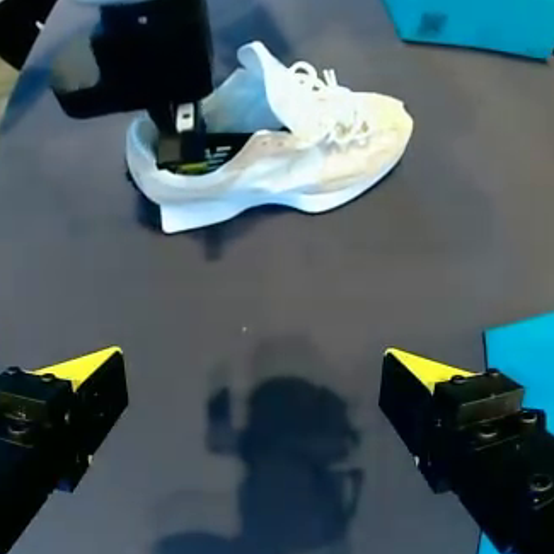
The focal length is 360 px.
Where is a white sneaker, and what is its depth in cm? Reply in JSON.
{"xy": [307, 162], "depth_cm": 31.2}
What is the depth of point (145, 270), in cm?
35.8
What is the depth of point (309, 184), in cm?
32.9
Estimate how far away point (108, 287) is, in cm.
35.5
